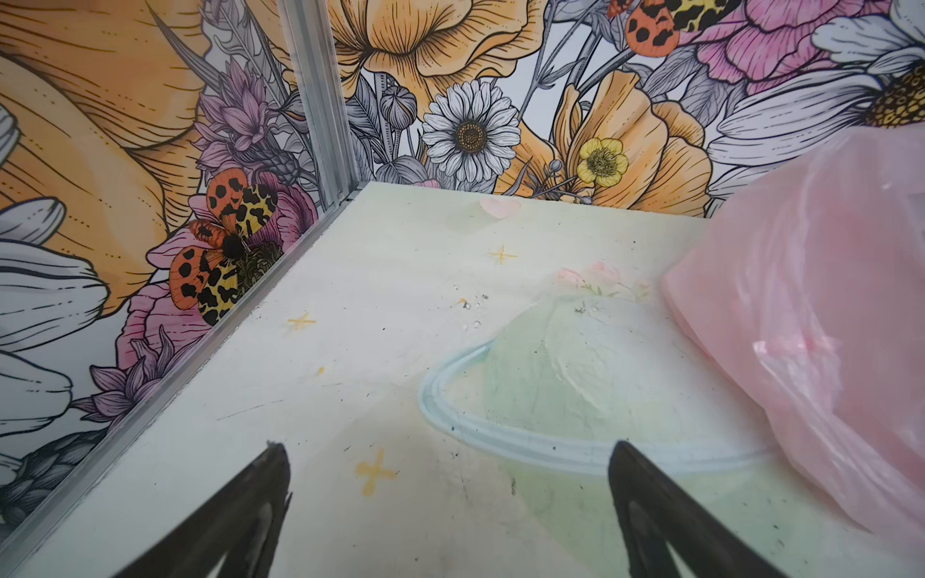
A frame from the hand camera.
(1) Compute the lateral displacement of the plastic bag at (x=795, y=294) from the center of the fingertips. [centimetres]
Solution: 18.6 to the right
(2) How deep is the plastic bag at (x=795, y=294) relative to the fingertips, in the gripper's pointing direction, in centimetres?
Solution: 8.8
